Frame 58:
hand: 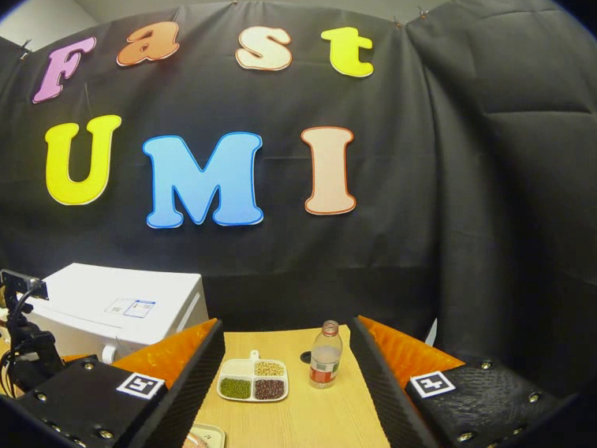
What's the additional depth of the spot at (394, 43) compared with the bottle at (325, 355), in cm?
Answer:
It's 25.5cm farther away.
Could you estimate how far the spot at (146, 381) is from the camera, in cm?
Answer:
Depth: 6.3cm.
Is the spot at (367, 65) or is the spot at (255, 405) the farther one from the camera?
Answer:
My answer is the spot at (367, 65).
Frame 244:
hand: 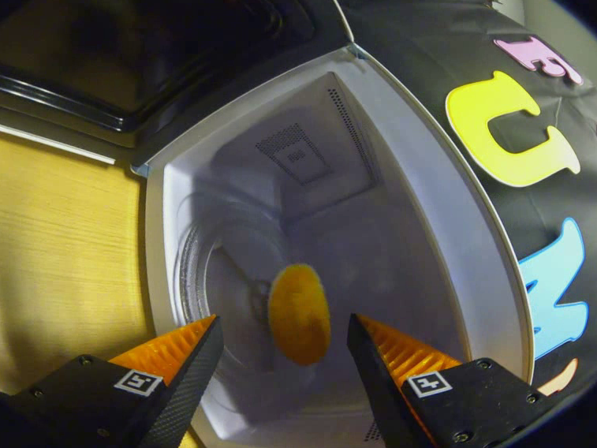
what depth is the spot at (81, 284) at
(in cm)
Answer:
That's 12.1cm.
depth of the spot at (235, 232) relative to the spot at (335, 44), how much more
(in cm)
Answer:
By about 10.3cm.
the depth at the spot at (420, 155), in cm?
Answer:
Looks like 9.7cm.
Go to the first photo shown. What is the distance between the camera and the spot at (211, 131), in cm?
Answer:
About 60.5cm.
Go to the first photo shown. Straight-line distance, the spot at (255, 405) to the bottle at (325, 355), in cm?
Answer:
19.5cm or so.
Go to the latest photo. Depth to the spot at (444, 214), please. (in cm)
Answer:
Close to 8.8cm.
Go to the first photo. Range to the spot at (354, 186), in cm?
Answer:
Approximately 69.7cm.
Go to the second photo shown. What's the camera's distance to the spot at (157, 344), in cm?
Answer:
It's roughly 9.9cm from the lens.
